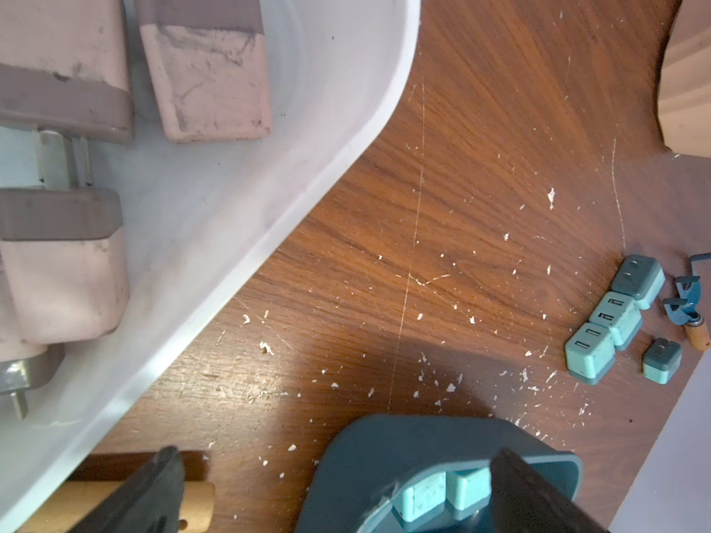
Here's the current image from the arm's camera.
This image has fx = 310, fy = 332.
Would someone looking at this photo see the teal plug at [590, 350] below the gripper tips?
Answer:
Nope
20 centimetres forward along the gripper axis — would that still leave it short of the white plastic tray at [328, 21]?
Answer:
Nope
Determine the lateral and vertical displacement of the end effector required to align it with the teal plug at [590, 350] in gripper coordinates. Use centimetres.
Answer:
Right 25.4 centimetres, then down 12.0 centimetres
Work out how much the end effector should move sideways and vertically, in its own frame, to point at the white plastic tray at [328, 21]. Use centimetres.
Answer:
Left 0.2 centimetres, then up 11.4 centimetres
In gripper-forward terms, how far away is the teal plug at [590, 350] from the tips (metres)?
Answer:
0.179 metres
